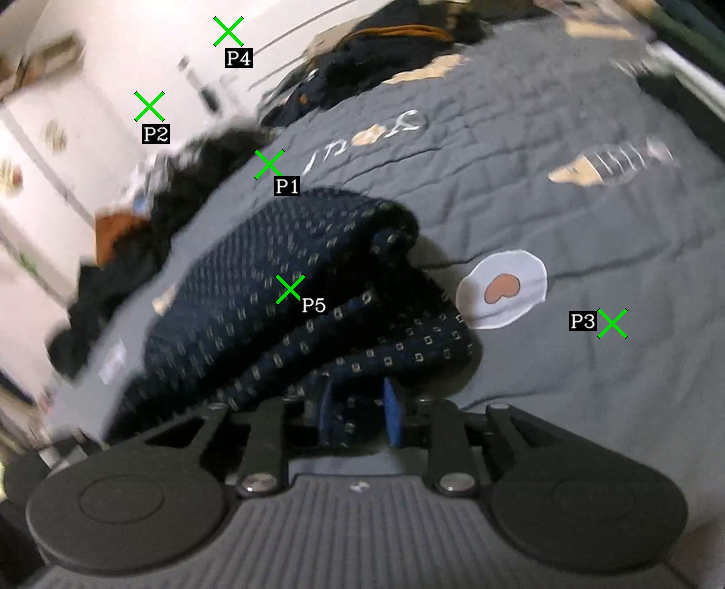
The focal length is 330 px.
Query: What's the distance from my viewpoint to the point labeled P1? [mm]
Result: 643 mm
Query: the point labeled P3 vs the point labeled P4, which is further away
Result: the point labeled P4
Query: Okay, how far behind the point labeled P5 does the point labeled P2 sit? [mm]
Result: 1563 mm
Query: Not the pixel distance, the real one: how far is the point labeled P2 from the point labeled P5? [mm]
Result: 2550 mm
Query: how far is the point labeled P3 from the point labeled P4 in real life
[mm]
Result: 2135 mm
